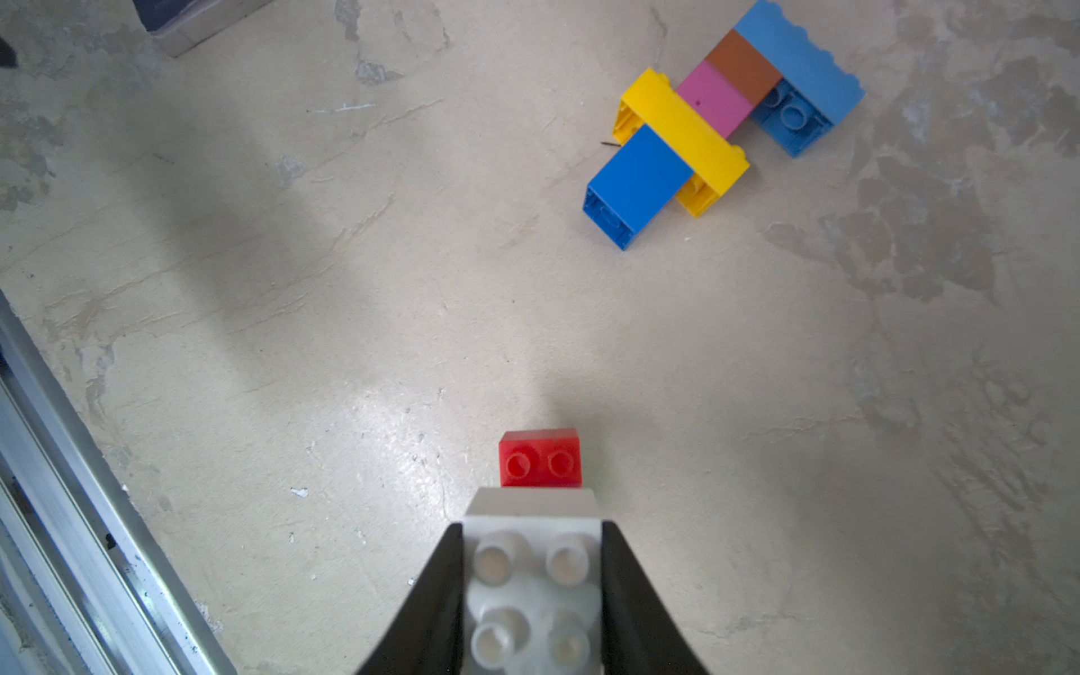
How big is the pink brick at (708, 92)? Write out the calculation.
Real size ~ 3.1 cm
Edge pixels: (690, 75), (740, 123)
Size in pixels = sqrt((740 - 690)**2 + (123 - 75)**2) = 69 px
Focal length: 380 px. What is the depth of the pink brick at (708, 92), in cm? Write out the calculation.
Distance = focal length * real size / size in pixels = 380 * 3.1 / 69 = 17.1 cm
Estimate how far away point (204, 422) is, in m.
0.213
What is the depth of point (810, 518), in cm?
19.7
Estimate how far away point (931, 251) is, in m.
0.199
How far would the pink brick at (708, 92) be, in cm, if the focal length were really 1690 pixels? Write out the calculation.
Distance = focal length * real size / size in pixels = 1690 * 3.1 / 69 = 75.9 cm
